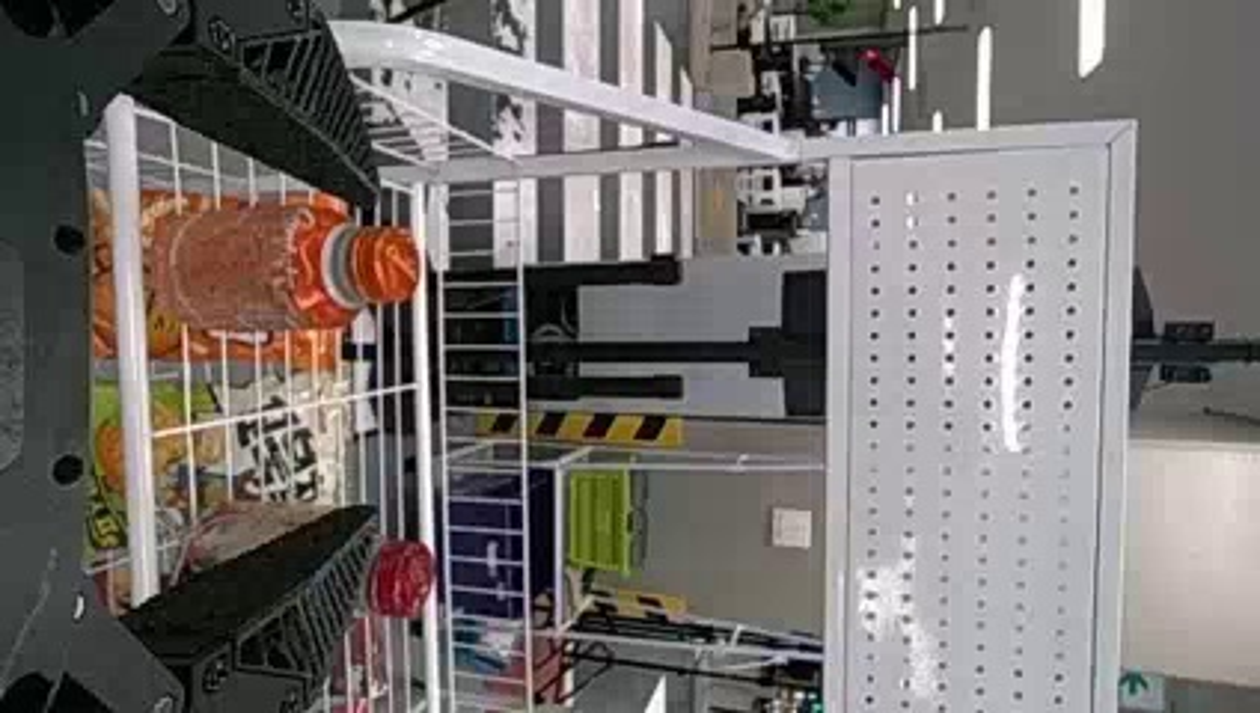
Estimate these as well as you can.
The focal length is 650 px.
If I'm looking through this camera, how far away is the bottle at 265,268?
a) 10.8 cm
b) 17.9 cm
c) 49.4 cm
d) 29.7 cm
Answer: d) 29.7 cm
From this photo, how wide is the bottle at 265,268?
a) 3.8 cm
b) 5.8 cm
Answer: b) 5.8 cm
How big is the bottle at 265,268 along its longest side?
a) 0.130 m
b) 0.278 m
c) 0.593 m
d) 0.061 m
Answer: a) 0.130 m
